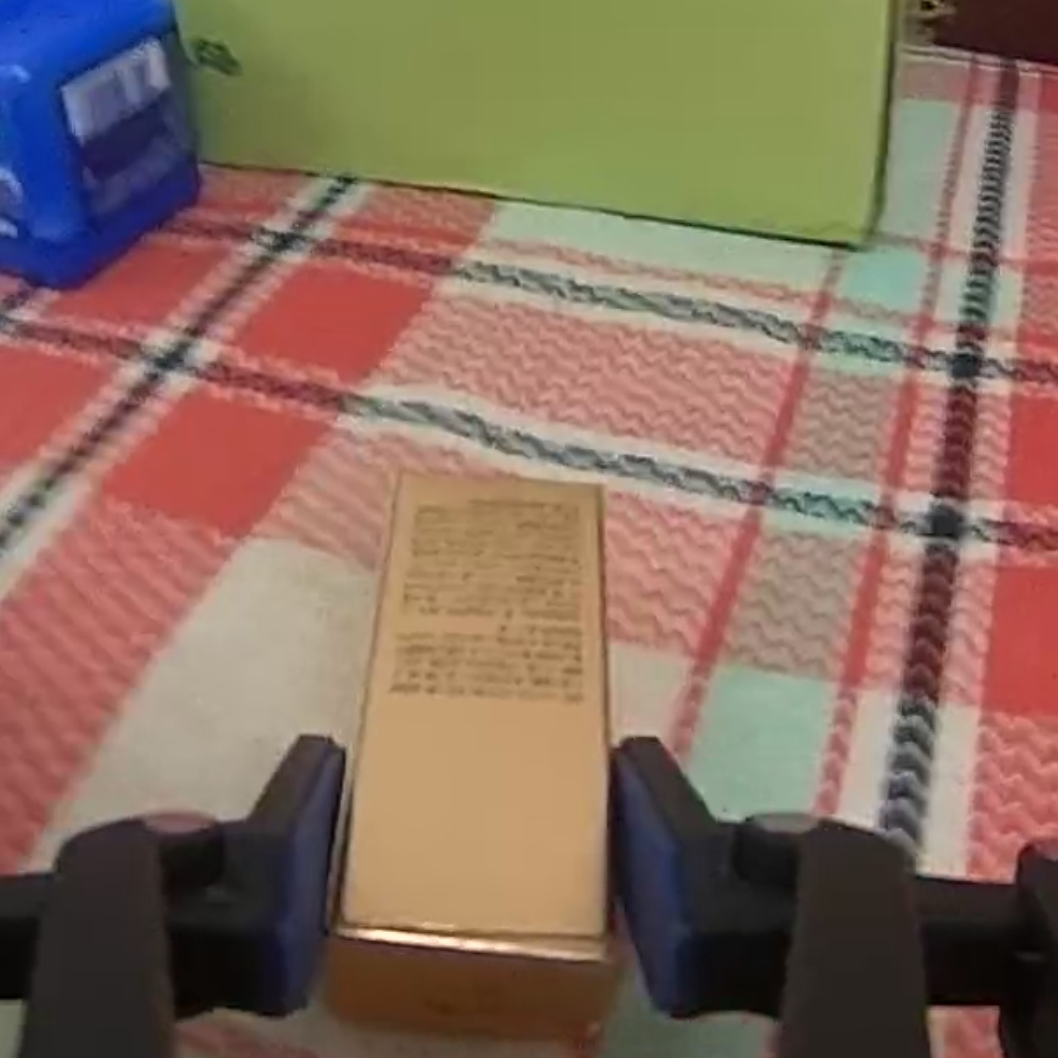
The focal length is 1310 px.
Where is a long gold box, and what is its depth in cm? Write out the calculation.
Location: (486, 718)
Edge pixels: (350, 745), (607, 766)
Apparent size = √((607 − 350)² + (766 − 745)²) = 258 px
True size ≈ 2.7 cm
Distance from the camera = focal length × true size ÷ apparent size = 1310 × 2.7 ÷ 258 = 13.7 cm
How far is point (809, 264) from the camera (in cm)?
28.4
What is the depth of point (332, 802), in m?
0.126
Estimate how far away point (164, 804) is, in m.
0.176
